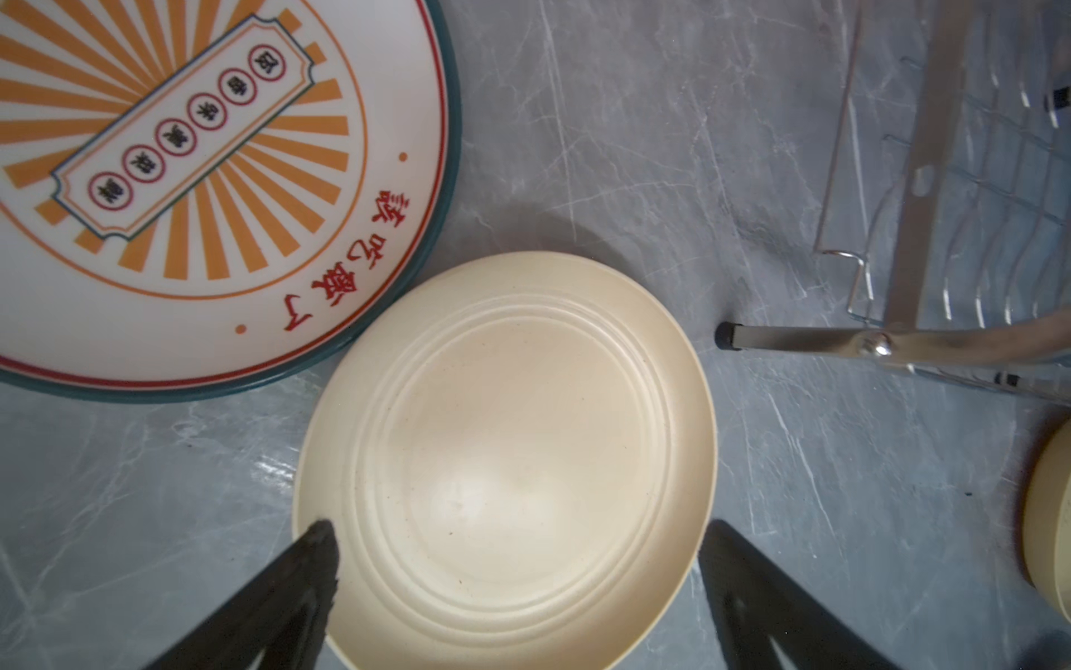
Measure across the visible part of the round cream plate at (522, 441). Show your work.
True size ~ 19.9 cm
Opposite edges: (299, 460), (717, 460)
Size in the image = 717 - 299 = 418 px
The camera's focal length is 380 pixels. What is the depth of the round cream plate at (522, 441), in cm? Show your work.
Depth = focal length * true size / size in the image = 380 * 19.9 / 418 = 18.1 cm
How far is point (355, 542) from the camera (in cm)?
17.2
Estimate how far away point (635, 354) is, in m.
0.199
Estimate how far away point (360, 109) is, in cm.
16.0
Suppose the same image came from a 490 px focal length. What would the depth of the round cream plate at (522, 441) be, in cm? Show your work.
Depth = focal length * true size / size in the image = 490 * 19.9 / 418 = 23.3 cm
